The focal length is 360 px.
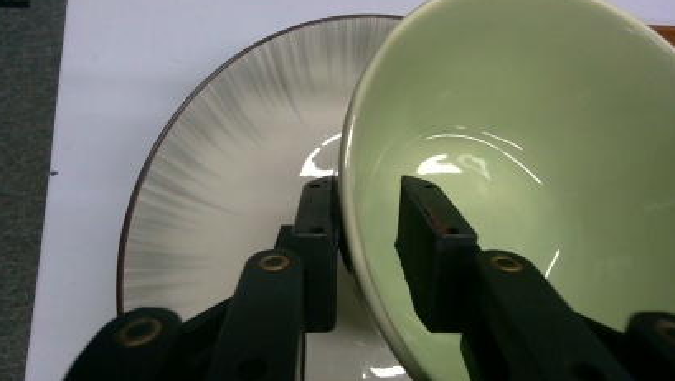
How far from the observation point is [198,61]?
0.150 metres

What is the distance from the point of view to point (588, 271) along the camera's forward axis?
127mm

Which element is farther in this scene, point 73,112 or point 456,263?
point 73,112

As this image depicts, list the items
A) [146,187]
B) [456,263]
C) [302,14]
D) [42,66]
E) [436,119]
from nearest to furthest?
[456,263] < [146,187] < [436,119] < [302,14] < [42,66]

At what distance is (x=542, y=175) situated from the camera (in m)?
0.144

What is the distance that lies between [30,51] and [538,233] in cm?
103.8

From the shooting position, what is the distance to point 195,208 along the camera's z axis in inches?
4.72

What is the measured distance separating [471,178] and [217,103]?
0.099 m

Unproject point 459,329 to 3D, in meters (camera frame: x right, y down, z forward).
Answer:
(0.026, 0.029, 0.075)

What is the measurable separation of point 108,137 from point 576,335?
0.154m

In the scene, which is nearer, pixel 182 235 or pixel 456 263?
pixel 456 263

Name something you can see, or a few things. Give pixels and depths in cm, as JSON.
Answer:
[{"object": "plate", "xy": [223, 165], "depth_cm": 12.7}]

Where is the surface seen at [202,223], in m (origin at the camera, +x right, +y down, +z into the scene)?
(-0.046, 0.011, 0.122)

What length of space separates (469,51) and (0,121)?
3.199 ft

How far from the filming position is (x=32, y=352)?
116 millimetres

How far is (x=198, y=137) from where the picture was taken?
0.118 meters

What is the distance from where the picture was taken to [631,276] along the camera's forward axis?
4.65 inches

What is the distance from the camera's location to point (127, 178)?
0.134m
